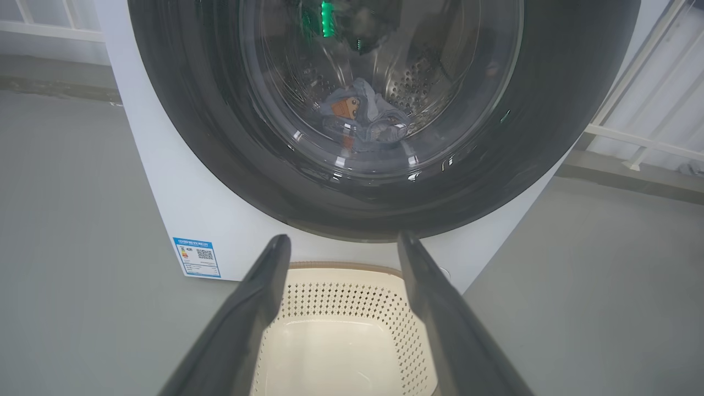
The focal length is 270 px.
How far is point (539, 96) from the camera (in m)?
0.278
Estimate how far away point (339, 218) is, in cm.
36.1
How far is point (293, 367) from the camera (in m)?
0.442
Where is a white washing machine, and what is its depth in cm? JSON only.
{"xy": [399, 152], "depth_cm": 38.4}
